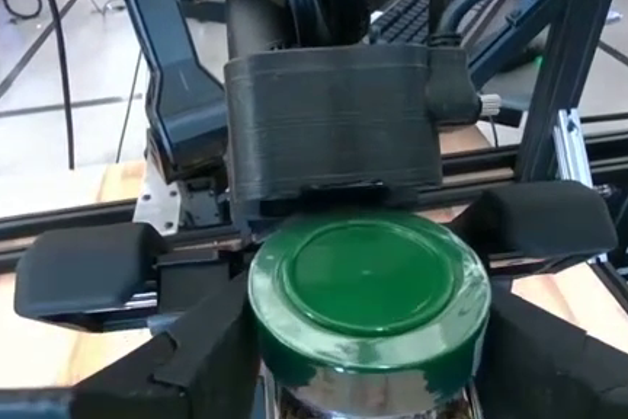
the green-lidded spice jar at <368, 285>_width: 41 mm
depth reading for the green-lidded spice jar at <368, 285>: 87 mm
